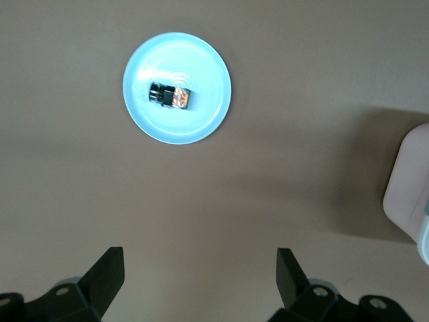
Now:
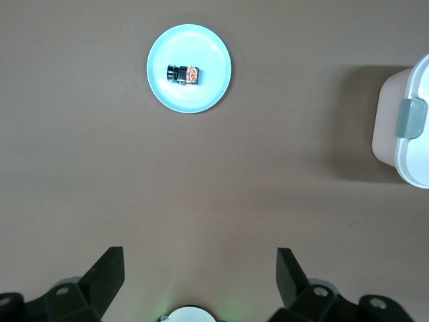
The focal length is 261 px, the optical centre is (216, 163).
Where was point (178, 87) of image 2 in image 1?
[162, 111]
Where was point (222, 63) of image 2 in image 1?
[220, 86]
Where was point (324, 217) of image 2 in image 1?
[319, 271]
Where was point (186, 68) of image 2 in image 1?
[173, 89]
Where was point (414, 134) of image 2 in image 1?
out of view
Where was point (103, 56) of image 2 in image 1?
[68, 59]
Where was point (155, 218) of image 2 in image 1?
hidden
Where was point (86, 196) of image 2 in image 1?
[39, 227]
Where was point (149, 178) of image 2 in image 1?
[118, 213]
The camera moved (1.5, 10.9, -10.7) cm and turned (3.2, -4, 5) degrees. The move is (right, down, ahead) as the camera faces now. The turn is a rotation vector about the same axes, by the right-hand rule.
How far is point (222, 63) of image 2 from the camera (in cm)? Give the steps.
In image 1: (220, 86)
Lens distortion: small
Without the rotation = (220, 86) rotated by (-3.2, 4, -5) degrees = (232, 101)
Disparity in y = 101 - 63 = 38 px
Pixels from centre = 101 - 163 = -62 px
Depth = (focal length × move down - pixels from centre × move ahead) / disparity = (261 × 10.9 - (-62) × (-10.7)) / 38 = (2844.9 - 663.4) / 38 = 2181.5 / 38 = 57.4 cm
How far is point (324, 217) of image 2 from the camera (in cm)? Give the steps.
In image 1: (319, 271)
Lens distortion: small
Without the rotation = (319, 271) rotated by (-3.2, 4, -5) degrees = (354, 281)
Disparity in y = 281 - 217 = 64 px
Pixels from centre = 281 - 163 = 118 px
Depth = (focal length × move down - pixels from centre × move ahead) / disparity = (261 × 10.9 - 118 × (-10.7)) / 64 = (2844.9 - (-1262.6)) / 64 = 4107.5 / 64 = 64.2 cm
